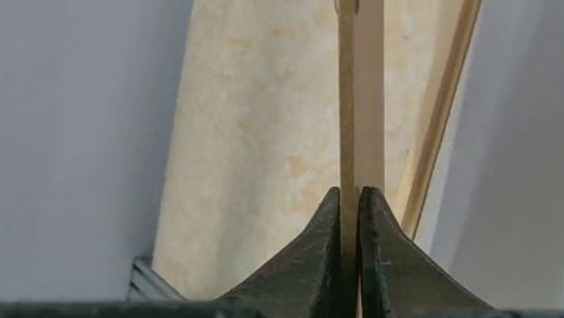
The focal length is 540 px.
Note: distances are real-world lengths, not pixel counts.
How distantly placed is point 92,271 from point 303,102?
1.662 feet

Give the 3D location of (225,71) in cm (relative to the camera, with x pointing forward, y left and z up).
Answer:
(76.5, 7.5, 12.3)

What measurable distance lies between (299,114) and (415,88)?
17.2 centimetres

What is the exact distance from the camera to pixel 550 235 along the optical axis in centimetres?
37.6

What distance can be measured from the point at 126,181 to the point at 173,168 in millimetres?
99

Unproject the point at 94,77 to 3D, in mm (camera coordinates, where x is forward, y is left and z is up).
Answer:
(857, 278, 124)

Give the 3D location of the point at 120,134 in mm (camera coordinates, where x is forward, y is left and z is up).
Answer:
(900, 250, 40)

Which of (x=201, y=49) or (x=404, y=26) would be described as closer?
(x=404, y=26)

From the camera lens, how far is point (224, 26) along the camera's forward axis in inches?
30.53

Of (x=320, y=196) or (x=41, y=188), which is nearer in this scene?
(x=320, y=196)

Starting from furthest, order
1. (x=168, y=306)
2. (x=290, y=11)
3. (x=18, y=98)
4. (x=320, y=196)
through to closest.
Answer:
(x=18, y=98)
(x=290, y=11)
(x=320, y=196)
(x=168, y=306)

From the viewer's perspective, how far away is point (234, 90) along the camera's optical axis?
0.742 m

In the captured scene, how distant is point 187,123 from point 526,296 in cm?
58.2

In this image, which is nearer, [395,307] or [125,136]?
[395,307]

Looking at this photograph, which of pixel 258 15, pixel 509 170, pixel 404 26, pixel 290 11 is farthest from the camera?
pixel 258 15

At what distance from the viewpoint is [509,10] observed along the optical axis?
0.407m

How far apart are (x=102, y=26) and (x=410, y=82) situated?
0.539m

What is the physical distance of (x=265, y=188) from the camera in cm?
67.4

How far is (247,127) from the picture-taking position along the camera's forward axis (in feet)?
2.345

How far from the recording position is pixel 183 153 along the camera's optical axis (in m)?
0.851

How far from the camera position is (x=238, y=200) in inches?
28.38

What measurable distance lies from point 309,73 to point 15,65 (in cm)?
43.4

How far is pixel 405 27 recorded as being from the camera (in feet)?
1.637
